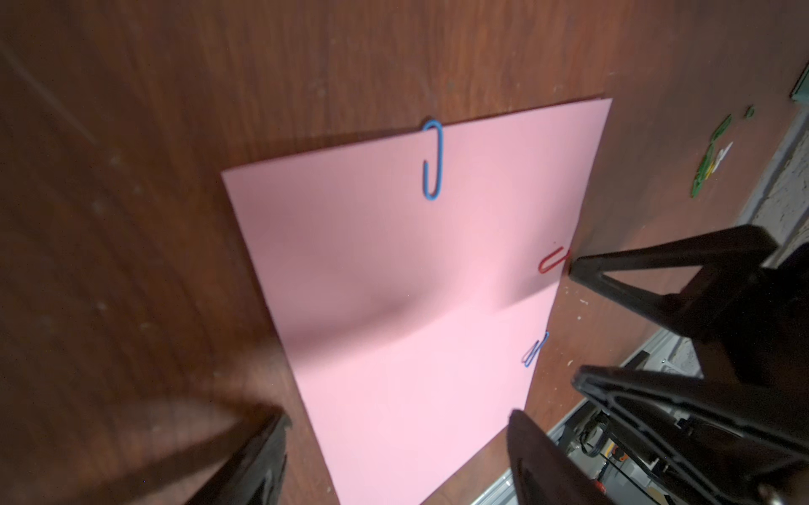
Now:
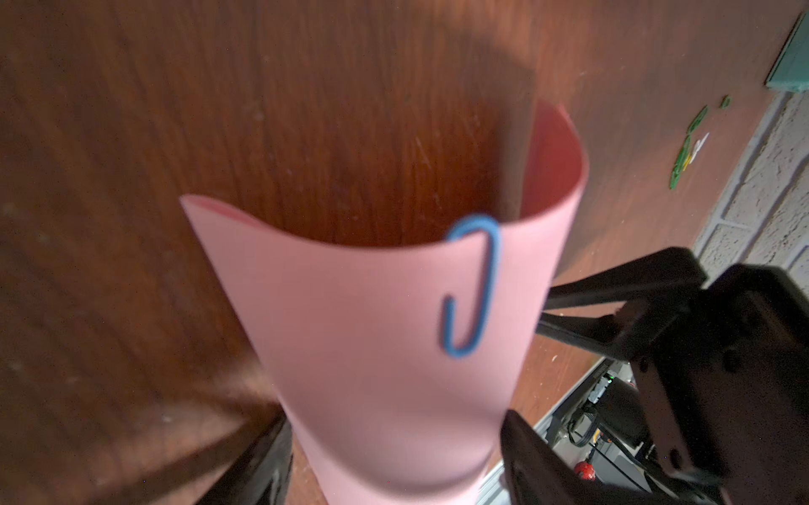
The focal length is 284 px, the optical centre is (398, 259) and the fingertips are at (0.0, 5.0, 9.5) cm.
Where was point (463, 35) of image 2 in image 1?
[503, 30]
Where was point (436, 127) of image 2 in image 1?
[473, 114]
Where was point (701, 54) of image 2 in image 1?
[727, 62]
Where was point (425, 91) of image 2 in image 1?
[466, 81]
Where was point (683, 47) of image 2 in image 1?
[709, 54]
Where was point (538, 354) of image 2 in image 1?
[553, 358]
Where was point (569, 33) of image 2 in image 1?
[600, 33]
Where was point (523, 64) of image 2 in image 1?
[556, 60]
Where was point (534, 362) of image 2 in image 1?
[549, 365]
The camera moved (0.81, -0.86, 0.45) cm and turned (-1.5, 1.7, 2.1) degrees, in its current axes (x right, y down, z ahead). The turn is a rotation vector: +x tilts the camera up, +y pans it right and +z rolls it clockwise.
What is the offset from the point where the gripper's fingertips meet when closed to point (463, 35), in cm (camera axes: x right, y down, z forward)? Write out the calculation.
Match in image 1: (503, 30)
Lens distortion: small
Corrected for the turn = (503, 30) rotated by (1.5, -1.7, -2.1) degrees = (487, 16)
Parallax in x = 487 − 463 = 24 px
Pixels from centre = 487 − 398 = 89 px
Depth = (focal length × move right − pixels from centre × move ahead) / parallax = (284 × 0.81 − 89 × 0.45) / 24 = (230.04 − 40.05) / 24 = 189.99 / 24 = 7.9 cm
Right of the camera ≈ 1.8 cm
Down from the camera ≈ -5.9 cm
Offset = (right, down, depth) − fingertips = (1.8, -5.9, 7.9) − (0.0, 5.0, 9.5) = (1.8, -10.9, -1.6) cm
Between the fingers? no
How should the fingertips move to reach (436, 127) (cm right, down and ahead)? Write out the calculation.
Match in image 1: (473, 114)
Lens distortion: small
Corrected for the turn = (473, 114) rotated by (1.5, -1.7, -2.1) degrees = (460, 103)
Parallax in x = 460 − 436 = 24 px
Pixels from centre = 460 − 398 = 62 px
Depth = (focal length × move right − pixels from centre × move ahead) / parallax = (284 × 0.81 − 62 × 0.45) / 24 = (230.04 − 27.9) / 24 = 202.14 / 24 = 8.4 cm
Right of the camera ≈ 1.1 cm
Down from the camera ≈ -3.7 cm
Offset = (right, down, depth) − fingertips = (1.1, -3.7, 8.4) − (0.0, 5.0, 9.5) = (1.1, -8.7, -1.1) cm
Between the fingers? no
